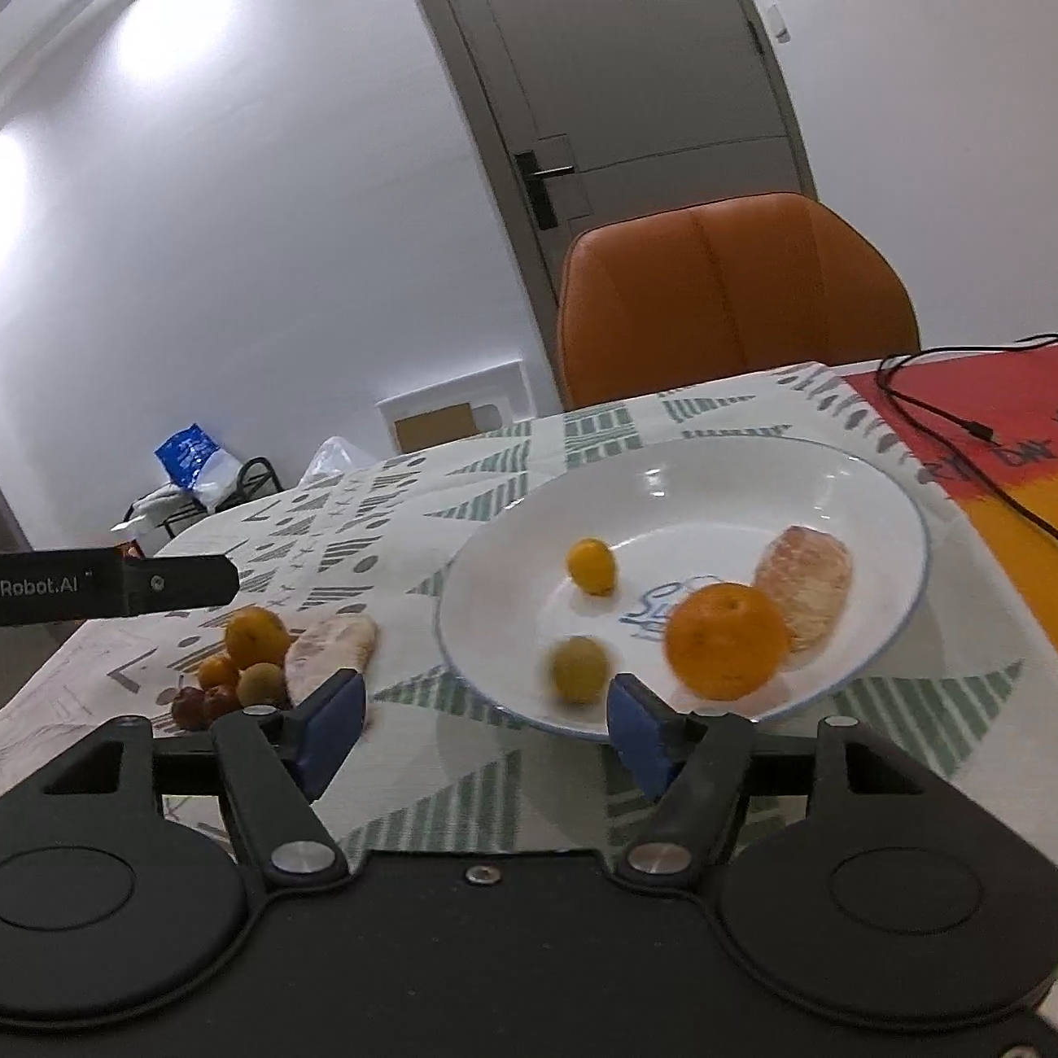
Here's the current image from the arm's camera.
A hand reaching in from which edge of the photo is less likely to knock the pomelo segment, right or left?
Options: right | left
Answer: left
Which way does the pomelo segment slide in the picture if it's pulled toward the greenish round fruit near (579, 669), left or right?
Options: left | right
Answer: left
